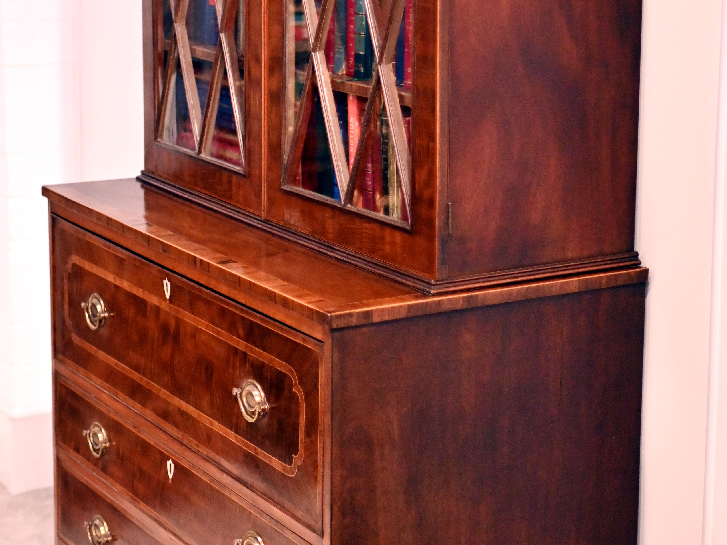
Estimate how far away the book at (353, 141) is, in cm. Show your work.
Endpoints: (354, 96), (354, 205)
Real size ≈ 14.3 cm
Apparent size = 205 - 96 = 109 px
Focal length ≈ 1560 px
Depth = focal length × real size / apparent size = 1560 × 14.3 / 109 = 204.7 cm
